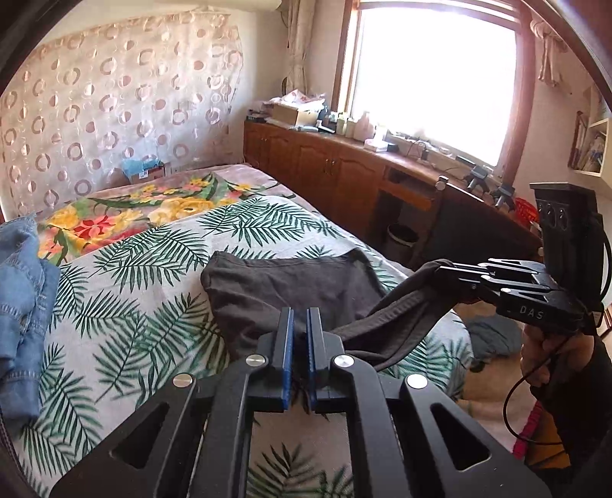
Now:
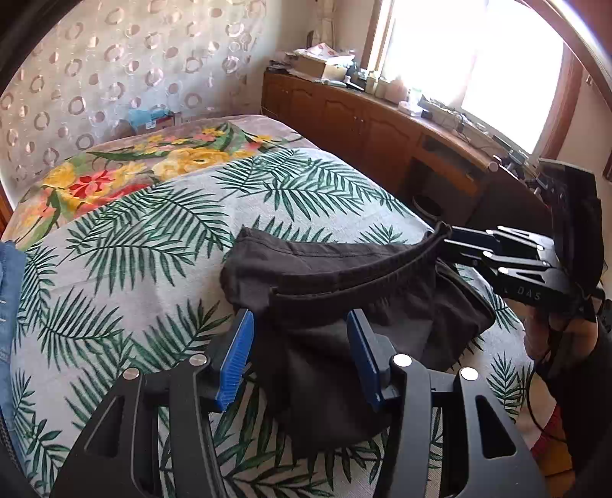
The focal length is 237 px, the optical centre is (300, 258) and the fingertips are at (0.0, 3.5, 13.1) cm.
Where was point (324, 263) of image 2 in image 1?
[267, 270]
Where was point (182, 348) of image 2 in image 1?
[176, 317]
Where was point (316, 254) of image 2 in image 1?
[262, 266]
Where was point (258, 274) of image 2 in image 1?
[223, 275]
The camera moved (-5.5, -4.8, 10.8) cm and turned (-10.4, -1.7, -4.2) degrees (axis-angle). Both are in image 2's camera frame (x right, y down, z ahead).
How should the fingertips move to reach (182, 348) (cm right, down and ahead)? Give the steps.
Same point in image 1: (176, 317)
Lens distortion: noticeable, but triangulation still works here
Corrected for the turn = (176, 317) rotated by (10.4, 1.7, 4.2) degrees = (185, 264)
Parallax in y = 264 - 348 = -84 px
Pixels from centre = 264 - 258 = 6 px
Depth = (focal length * move down - pixels from centre * move ahead) / parallax = (237 * (-4.8) - 6 * 10.8) / (-84) = (-1137.6 - 64.8) / (-84) = -1202.4 / (-84) = 14.3 cm
Right of the camera ~ -8.3 cm
Down from the camera ~ 6.2 cm
From the fingertips = (right, down, depth) - fingertips = (-8.3, 6.2, 14.3) - (0.0, 3.5, 13.1) = (-8.3, 2.7, 1.2) cm
If I closed now, would that point be between the fingertips? no
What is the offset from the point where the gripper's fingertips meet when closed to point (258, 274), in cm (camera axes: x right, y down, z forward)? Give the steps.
Same point in image 1: (223, 275)
Lens distortion: small
Corrected for the turn = (223, 275) rotated by (10.4, 1.7, 4.2) degrees = (231, 226)
Parallax in y = 226 - 274 = -48 px
Pixels from centre = 226 - 258 = -32 px
Depth = (focal length * move down - pixels from centre * move ahead) / parallax = (237 * (-4.8) - (-32) * 10.8) / (-48) = (-1137.6 - (-345.6)) / (-48) = -792 / (-48) = 16.5 cm
Right of the camera = (x - centre x) * depth / focal length = (258 - 300) * 16.5 / 237 = -2.9 cm
Down from the camera = (y - centre y) * depth / focal length = (274 - 258) * 16.5 / 237 = 1.1 cm
From the fingertips = (right, down, depth) - fingertips = (-2.9, 1.1, 16.5) - (0.0, 3.5, 13.1) = (-2.9, -2.4, 3.4) cm
If I closed now, would that point be between the fingertips? no
